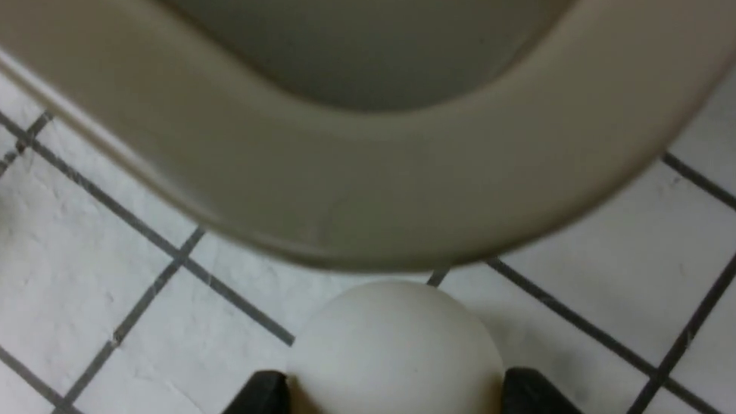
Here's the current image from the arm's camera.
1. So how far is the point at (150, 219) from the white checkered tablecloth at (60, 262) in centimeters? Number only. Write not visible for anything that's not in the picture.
2.2
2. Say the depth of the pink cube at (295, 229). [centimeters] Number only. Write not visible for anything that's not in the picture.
not visible
